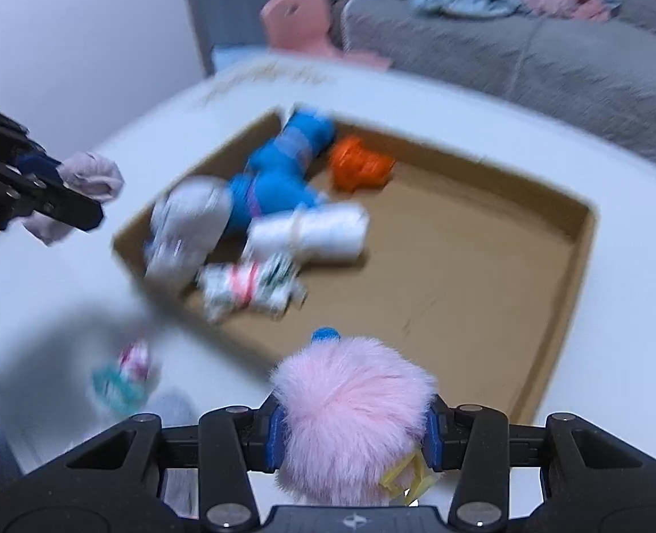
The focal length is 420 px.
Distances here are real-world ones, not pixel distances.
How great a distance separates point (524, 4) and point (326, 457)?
3.454 feet

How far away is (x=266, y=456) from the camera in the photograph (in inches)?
3.81

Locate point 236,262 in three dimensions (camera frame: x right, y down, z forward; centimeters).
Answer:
(-6.7, -0.4, 31.7)

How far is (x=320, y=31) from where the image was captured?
38.05 inches

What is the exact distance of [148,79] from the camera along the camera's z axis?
1093 mm

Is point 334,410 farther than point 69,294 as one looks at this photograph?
No

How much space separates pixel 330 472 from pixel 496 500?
0.063m

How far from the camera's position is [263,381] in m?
0.253

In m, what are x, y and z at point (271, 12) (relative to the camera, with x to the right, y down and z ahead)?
(-0.129, -0.566, 0.848)

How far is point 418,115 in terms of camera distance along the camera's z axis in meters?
0.438

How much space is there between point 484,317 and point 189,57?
1220 mm

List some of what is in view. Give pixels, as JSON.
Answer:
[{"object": "pink band", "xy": [249, 287]}, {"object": "teal band", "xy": [122, 378]}]

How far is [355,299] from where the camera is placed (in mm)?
280

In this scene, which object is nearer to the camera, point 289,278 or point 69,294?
point 289,278

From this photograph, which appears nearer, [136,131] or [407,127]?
[407,127]

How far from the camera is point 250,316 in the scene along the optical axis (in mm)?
284

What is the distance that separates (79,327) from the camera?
12.20 inches

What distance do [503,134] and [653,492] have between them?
406mm
